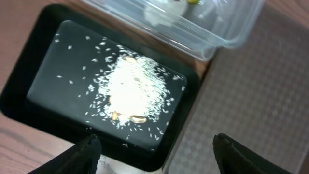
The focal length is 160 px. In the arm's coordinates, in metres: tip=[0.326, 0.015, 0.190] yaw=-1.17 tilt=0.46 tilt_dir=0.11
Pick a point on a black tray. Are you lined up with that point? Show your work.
Black tray: at (33, 87)
Where the gripper would land: (140, 104)
Error right in the picture ≈ -0.183 m
Error up in the picture ≈ 0.030 m
Picture right, in the arm's axes = (cos(yaw), sin(yaw)) = (cos(-1.17), sin(-1.17)) = (0.390, -0.921)
Picture up, in the arm's axes = (-sin(yaw), cos(yaw)) = (0.921, 0.390)
Move = error right × picture right + error up × picture up = -0.183 × (0.390, -0.921) + 0.030 × (0.921, 0.390) = (-0.044, 0.180) m
Target = tip + move = (0.326, 0.015) + (-0.044, 0.180) = (0.282, 0.195) m
Distance to move = √((-0.044)² + 0.180²) = 0.185 m
Lined up (within 0.02 m)? 0.185 ≥ 0.02, so no
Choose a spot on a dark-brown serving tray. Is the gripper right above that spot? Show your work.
Dark-brown serving tray: at (261, 97)
Where the gripper would land: (140, 104)
Error right in the picture ≈ 0.246 m
Error up in the picture ≈ 0.013 m
Picture right, in the arm's axes = (cos(yaw), sin(yaw)) = (cos(-1.17), sin(-1.17)) = (0.390, -0.921)
Picture up, in the arm's axes = (-sin(yaw), cos(yaw)) = (0.921, 0.390)
Move = error right × picture right + error up × picture up = 0.246 × (0.390, -0.921) + 0.013 × (0.921, 0.390) = (0.108, -0.221) m
Target = tip + move = (0.326, 0.015) + (0.108, -0.221) = (0.434, -0.206) m
Distance to move = √(0.108² + (-0.221)²) = 0.246 m
Lined up (within 0.02 m)? 0.246 ≥ 0.02, so no
